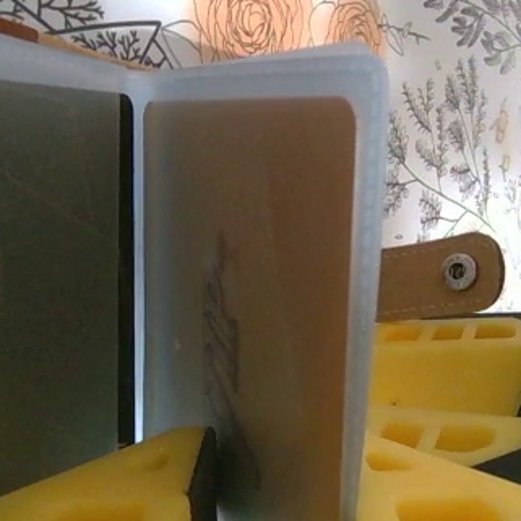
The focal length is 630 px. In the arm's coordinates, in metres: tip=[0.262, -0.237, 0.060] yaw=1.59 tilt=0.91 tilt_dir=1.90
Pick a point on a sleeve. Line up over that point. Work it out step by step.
Sleeve: at (370, 161)
Spot straight below the gripper: (167, 412)
Offset right in the image ≈ -0.013 m (measured in the arm's xy plane; from this camera angle, the point appears right of the landing spot)
Offset up in the image ≈ 0.047 m
Image right, in the arm's axes = (cos(yaw), sin(yaw)) = (cos(1.59), sin(1.59)) = (-0.019, 1.000)
Image up, in the arm's axes = (-sin(yaw), cos(yaw)) = (-1.000, -0.019)
Move = offset right × image right + offset up × image up = -0.013 × (-0.019, 1.000) + 0.047 × (-1.000, -0.019) = (-0.047, -0.014) m
Target = tip + move = (0.262, -0.237) + (-0.047, -0.014) = (0.215, -0.251) m
Distance to move = √((-0.047)² + (-0.014)²) = 0.049 m
Lined up already (within 0.02 m)? 0.049 ≥ 0.02, so no
